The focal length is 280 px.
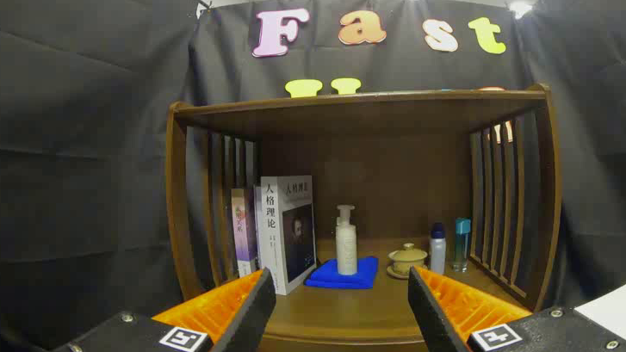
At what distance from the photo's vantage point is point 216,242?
488 millimetres

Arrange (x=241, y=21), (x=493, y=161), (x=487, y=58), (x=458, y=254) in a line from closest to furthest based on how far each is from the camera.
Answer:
1. (x=493, y=161)
2. (x=458, y=254)
3. (x=487, y=58)
4. (x=241, y=21)

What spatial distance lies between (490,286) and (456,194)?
0.28 meters

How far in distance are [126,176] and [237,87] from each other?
662mm

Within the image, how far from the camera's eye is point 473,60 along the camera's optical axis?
1.08 metres

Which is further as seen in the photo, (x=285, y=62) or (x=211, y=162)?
(x=285, y=62)

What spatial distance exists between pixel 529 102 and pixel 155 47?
4.393 ft

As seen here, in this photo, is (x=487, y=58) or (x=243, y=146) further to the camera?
(x=487, y=58)

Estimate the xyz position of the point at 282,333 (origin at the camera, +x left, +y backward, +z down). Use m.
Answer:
(0.052, -0.366, 0.277)

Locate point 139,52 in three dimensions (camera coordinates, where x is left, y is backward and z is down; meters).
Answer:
(0.748, -0.911, -0.562)

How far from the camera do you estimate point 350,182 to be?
2.211 feet

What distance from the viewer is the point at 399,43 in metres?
1.14

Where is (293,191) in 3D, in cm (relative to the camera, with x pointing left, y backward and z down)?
(3.9, -54.4, 3.5)

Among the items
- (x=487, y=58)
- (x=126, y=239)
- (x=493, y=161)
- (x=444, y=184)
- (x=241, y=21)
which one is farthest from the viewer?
(x=241, y=21)

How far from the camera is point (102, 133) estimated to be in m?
0.77

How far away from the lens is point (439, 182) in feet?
2.08

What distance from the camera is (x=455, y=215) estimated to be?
2.060 ft

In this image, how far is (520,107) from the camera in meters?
0.32

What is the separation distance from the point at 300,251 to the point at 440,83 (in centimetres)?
102.0

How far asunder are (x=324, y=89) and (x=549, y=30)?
4.008ft

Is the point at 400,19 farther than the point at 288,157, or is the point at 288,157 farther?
the point at 400,19

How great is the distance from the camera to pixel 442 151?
631 mm

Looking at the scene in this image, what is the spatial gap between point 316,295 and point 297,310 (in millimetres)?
68
